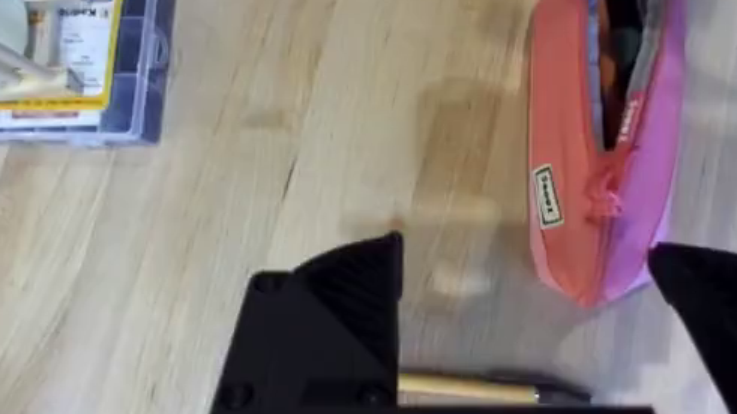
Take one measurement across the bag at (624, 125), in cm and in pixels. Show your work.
Actual span ≈ 7.8 cm
Edge pixels: (531, 121), (678, 128)
Span in the image = sqrt((678 - 531)^2 + (128 - 121)^2) = 147 px
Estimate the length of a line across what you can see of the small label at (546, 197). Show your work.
Actual span ≈ 3.4 cm
Edge pixels: (540, 168), (552, 225)
Span in the image = sqrt((552 - 540)^2 + (225 - 168)^2) = 58 px
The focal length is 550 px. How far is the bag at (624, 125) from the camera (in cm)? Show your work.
Distance from the camera = focal length * actual span / span in the image = 550 * 7.8 / 147 = 29.2 cm
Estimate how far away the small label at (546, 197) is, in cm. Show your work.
Distance from the camera = focal length * actual span / span in the image = 550 * 3.4 / 58 = 32.2 cm
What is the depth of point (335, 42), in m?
0.405
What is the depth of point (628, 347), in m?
0.347
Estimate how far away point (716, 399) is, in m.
0.336
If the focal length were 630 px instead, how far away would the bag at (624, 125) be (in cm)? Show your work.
Distance from the camera = focal length * actual span / span in the image = 630 * 7.8 / 147 = 33.4 cm
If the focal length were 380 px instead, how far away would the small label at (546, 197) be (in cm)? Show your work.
Distance from the camera = focal length * actual span / span in the image = 380 * 3.4 / 58 = 22.3 cm
